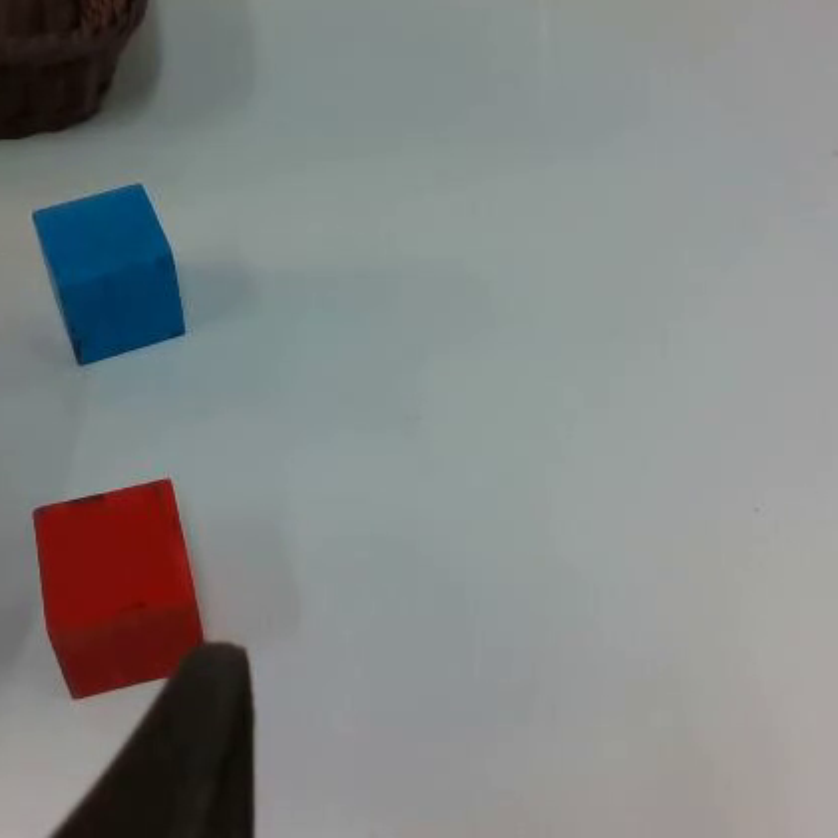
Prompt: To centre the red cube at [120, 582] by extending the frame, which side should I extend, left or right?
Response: left

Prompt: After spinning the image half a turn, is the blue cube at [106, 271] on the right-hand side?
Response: yes

